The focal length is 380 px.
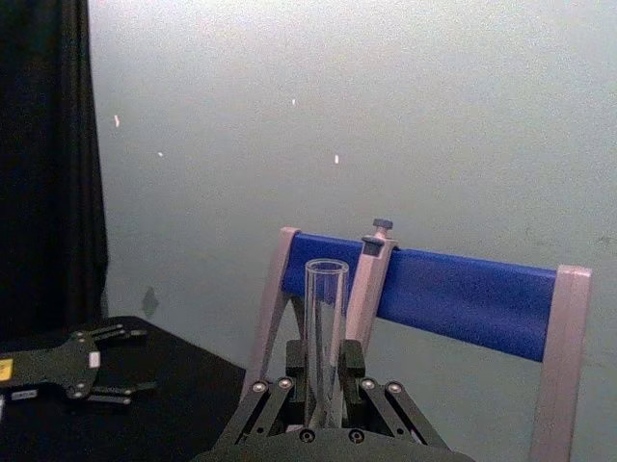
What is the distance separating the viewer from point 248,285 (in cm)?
65.4

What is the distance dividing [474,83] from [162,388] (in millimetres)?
601

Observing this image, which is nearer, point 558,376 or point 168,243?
point 558,376

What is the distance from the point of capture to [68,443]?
451mm

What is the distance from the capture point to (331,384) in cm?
14.3

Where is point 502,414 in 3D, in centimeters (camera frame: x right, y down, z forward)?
(21.6, 20.1, 41.3)

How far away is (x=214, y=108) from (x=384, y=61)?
332 millimetres

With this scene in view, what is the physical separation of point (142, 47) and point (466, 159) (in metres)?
0.726

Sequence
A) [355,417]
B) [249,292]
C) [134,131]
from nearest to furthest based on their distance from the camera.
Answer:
[355,417] < [249,292] < [134,131]

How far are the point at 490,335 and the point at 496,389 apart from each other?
0.164m

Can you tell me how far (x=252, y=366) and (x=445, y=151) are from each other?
1.077ft

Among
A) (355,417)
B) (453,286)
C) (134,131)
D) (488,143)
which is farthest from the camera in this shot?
(134,131)

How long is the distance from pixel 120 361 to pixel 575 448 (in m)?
0.666

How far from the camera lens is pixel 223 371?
0.655m

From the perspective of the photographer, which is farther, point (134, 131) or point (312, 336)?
point (134, 131)

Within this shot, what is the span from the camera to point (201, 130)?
2.299 ft

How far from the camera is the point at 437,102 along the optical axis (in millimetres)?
433

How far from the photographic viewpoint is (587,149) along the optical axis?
1.149 ft

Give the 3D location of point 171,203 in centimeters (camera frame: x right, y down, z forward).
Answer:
(-27.8, -5.7, 78.0)

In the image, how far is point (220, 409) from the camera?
0.541 meters

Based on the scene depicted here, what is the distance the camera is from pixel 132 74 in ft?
2.736

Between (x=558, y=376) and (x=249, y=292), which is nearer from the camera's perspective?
(x=558, y=376)

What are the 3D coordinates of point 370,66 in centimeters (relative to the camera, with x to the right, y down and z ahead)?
(8.2, -21.0, 48.2)
